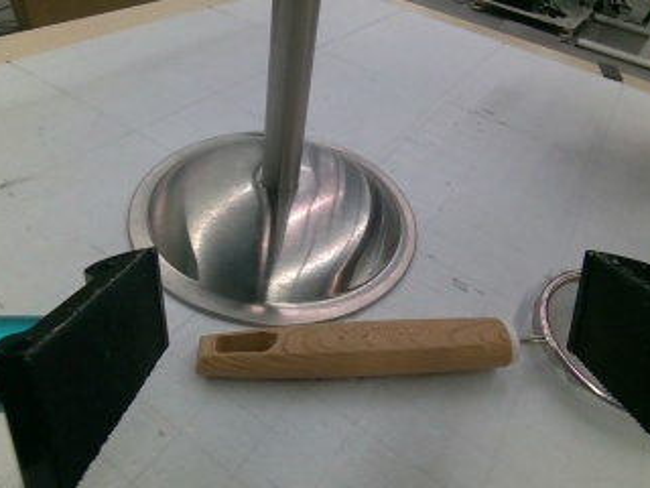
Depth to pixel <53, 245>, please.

201 mm.

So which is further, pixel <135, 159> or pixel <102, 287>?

Pixel <135, 159>.

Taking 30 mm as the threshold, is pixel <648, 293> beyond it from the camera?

Yes.

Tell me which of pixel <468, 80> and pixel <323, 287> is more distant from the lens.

Pixel <468, 80>.

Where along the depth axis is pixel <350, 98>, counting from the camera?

347 mm.

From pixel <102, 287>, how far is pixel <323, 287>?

136 mm.

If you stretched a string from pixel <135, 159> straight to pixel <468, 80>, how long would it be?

304 mm.

